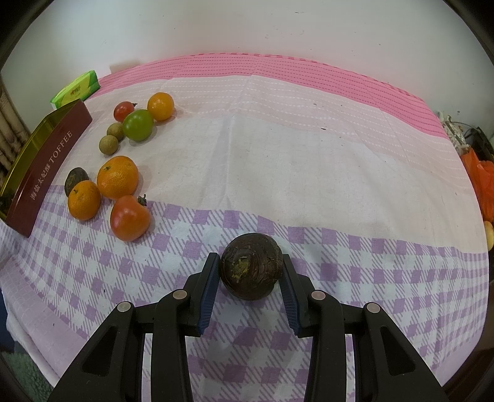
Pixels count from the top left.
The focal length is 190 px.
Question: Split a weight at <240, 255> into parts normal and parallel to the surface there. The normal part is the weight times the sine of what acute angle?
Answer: 69°

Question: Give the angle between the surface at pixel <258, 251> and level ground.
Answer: 10°

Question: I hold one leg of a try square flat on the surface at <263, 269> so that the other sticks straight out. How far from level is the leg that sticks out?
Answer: 70°

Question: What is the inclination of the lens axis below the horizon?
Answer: 60°

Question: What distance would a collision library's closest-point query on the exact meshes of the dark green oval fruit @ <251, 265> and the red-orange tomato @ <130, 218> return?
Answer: 6.0 centimeters

